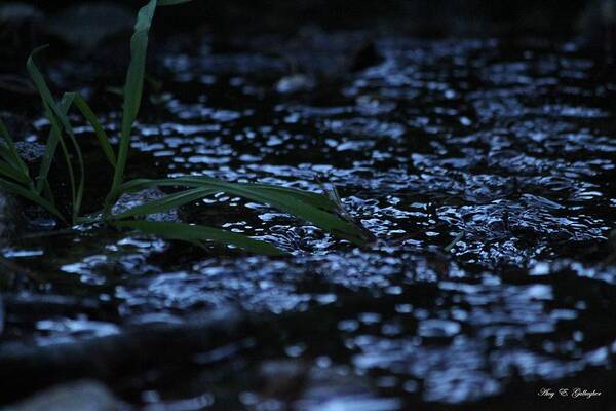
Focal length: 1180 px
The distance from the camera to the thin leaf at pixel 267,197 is 92 centimetres.
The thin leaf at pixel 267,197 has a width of 1 centimetre.
